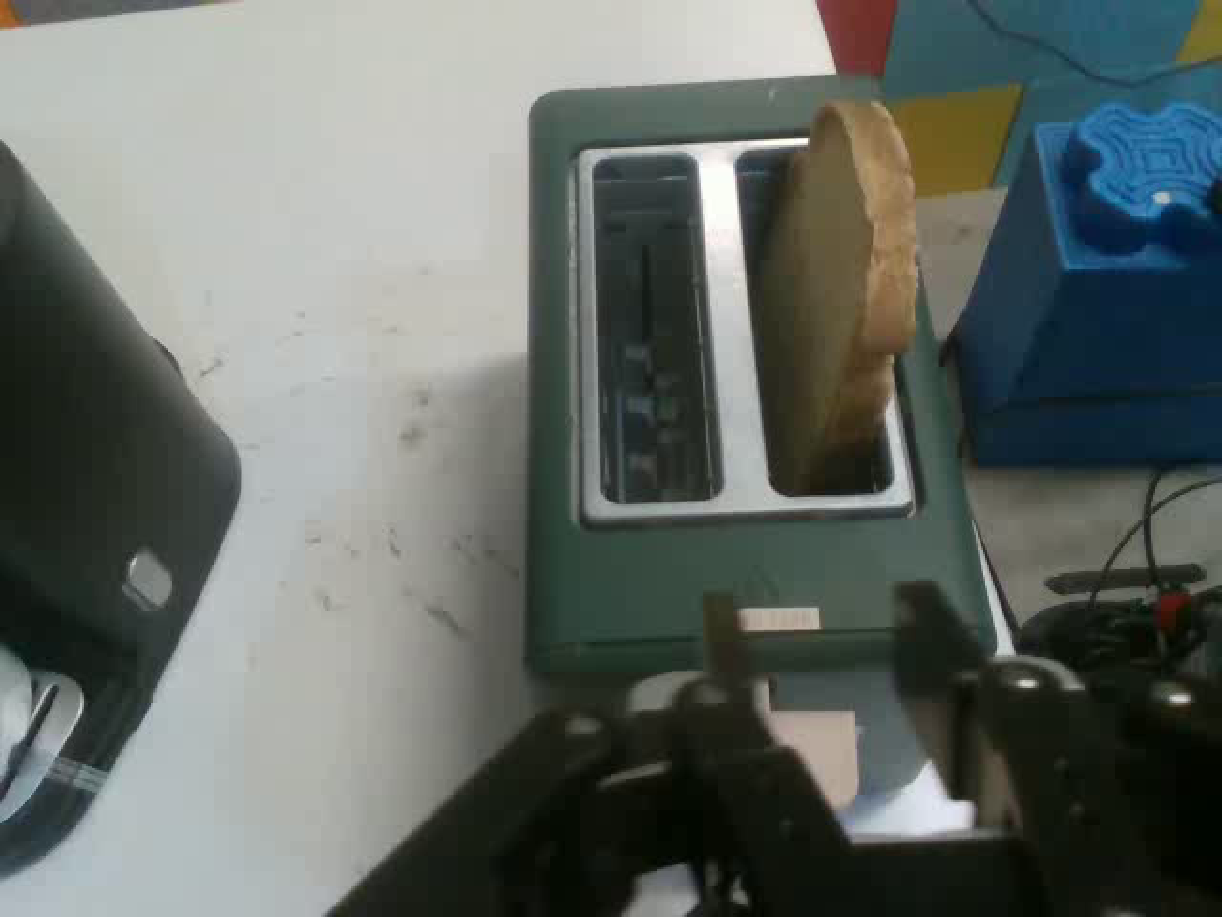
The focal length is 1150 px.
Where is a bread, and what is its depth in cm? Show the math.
Position in the image: (841, 289)
Edges: (831, 454), (847, 99)
Size in pixels = √((847 − 831)² + (454 − 99)²) = 355 px
Physical size ≈ 10.3 cm
Depth = focal length × physical size / size in pixels = 1150 × 10.3 / 355 = 33.4 cm
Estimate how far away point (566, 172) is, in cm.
38.5
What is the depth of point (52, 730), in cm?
42.1
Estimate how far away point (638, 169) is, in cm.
39.1
